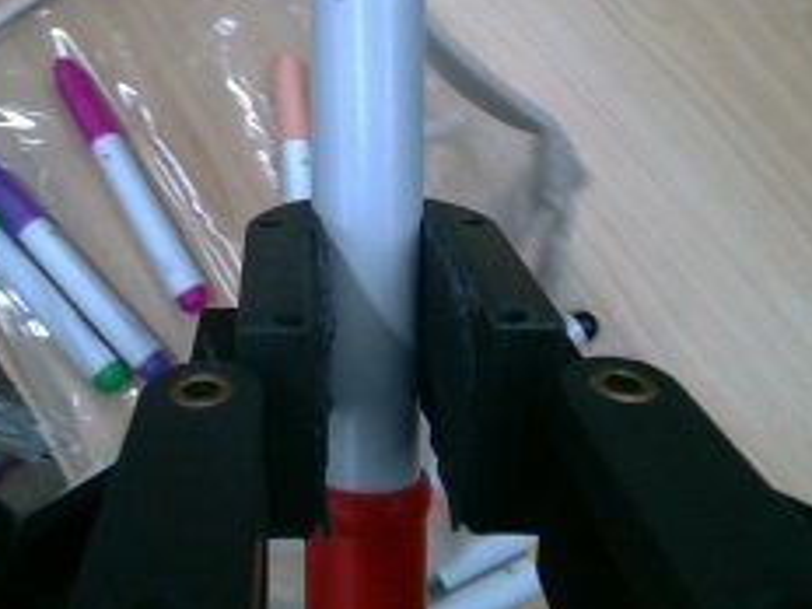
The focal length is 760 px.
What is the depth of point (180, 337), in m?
0.336
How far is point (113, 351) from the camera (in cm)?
32.7
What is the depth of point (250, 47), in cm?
37.0
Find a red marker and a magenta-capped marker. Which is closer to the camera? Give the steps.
Red marker: pixel (365, 561), depth ≈ 10.2 cm
Magenta-capped marker: pixel (75, 89), depth ≈ 35.1 cm
Depths: 10.2 < 35.1
Closer to the camera: red marker
